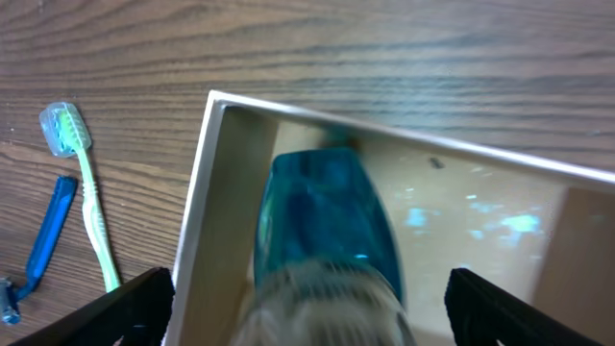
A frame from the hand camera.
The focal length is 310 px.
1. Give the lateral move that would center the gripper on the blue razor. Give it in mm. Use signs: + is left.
+198
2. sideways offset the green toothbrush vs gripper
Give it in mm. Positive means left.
+170
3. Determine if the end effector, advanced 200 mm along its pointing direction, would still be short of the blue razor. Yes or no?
No.
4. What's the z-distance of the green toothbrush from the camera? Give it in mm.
222
